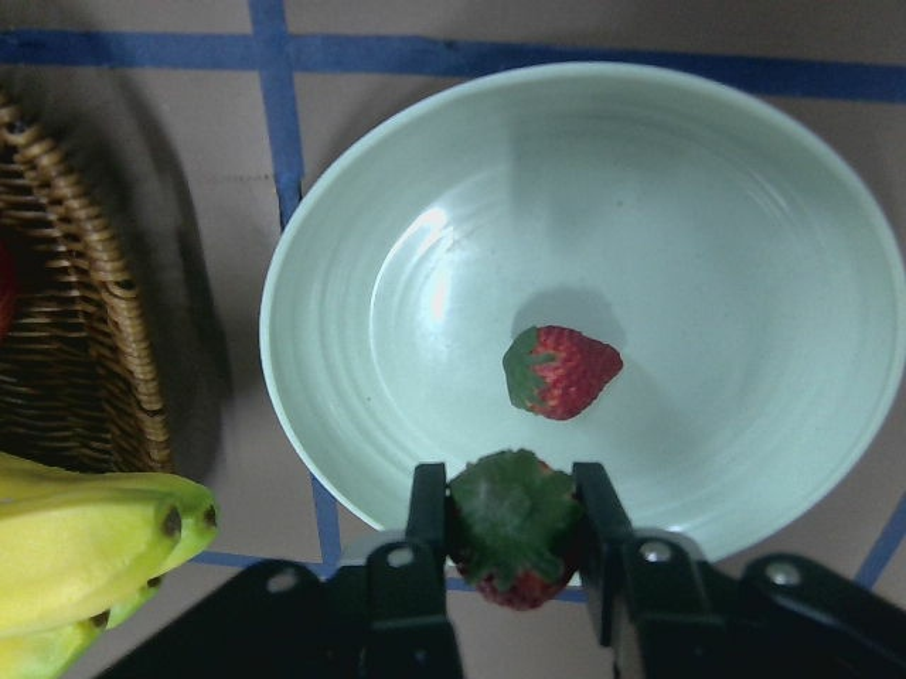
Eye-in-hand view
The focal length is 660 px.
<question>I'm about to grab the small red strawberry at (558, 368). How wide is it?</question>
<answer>3.2 centimetres or so.</answer>
